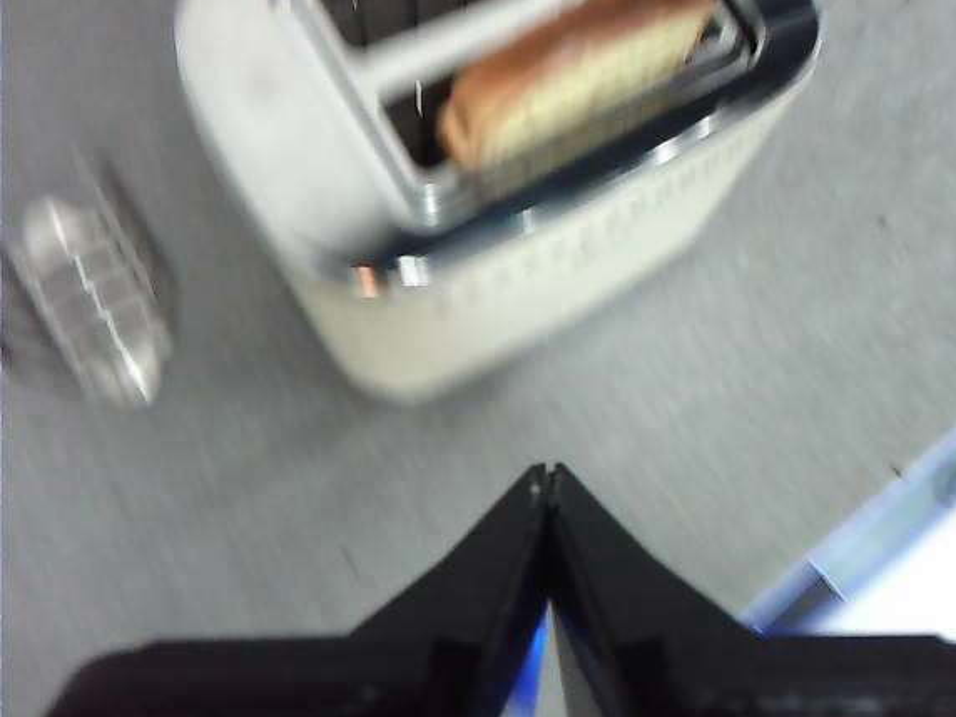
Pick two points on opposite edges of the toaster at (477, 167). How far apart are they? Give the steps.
Real span: about 23.2 cm
Edges: (218, 167), (742, 167)
Apparent span = 742 - 218 = 524 px
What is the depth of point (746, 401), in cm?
45.5
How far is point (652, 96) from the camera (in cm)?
28.9
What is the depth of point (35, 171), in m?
0.448
